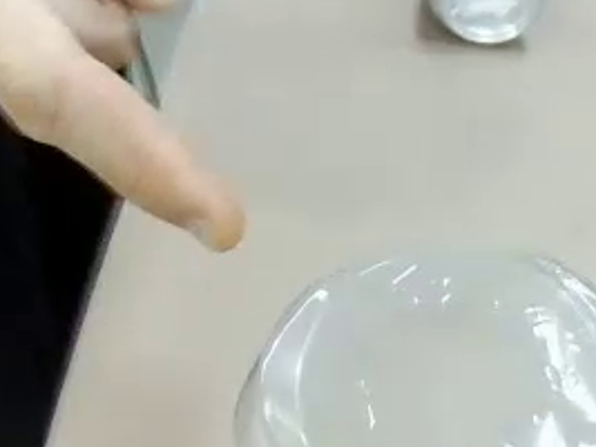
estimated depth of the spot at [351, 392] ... 99 millimeters
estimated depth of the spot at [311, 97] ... 327 millimeters
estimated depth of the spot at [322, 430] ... 97 millimeters
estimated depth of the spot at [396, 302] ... 106 millimeters
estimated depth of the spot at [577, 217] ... 284 millimeters
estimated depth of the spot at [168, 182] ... 170 millimeters
